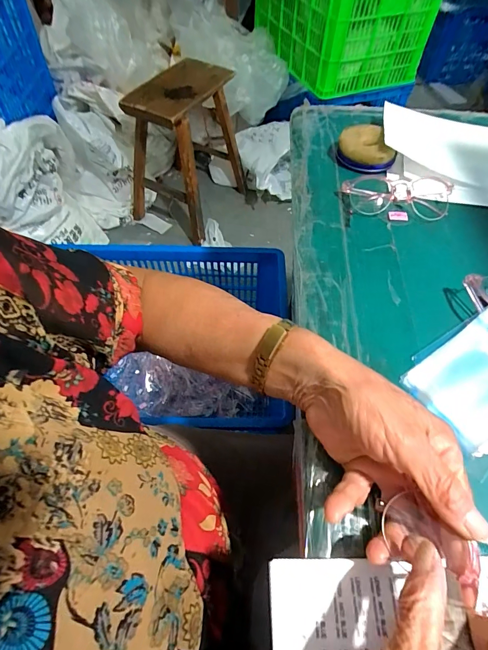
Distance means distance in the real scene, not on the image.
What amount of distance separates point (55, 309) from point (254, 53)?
1285mm

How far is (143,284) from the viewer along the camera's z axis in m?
0.34

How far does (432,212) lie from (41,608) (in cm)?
47.5

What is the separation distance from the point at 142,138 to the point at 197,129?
387mm

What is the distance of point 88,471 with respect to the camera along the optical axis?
22.6 cm

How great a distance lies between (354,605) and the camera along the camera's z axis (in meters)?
0.21

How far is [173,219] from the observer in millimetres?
1484

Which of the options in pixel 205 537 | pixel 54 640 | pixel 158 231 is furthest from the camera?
pixel 158 231

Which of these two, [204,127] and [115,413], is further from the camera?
[204,127]

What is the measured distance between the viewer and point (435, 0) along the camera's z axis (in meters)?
1.31

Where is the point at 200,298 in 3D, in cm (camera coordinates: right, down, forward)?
(-3.8, -2.3, 31.1)

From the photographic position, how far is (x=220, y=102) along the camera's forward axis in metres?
1.23

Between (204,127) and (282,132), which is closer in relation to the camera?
(282,132)

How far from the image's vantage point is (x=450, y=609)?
0.17 metres

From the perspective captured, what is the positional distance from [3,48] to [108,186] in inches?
18.52

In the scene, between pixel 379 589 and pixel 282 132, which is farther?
pixel 282 132

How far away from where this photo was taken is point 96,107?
4.148 feet

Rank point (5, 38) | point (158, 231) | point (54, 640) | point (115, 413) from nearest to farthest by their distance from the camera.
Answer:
point (54, 640) → point (115, 413) → point (5, 38) → point (158, 231)

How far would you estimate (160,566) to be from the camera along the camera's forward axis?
0.789 ft

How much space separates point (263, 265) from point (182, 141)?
1.782 ft

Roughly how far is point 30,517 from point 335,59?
5.315ft

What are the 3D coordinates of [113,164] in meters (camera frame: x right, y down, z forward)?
(-0.452, -0.556, 1.231)

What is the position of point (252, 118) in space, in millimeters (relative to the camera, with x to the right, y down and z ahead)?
(32, -822, 1420)
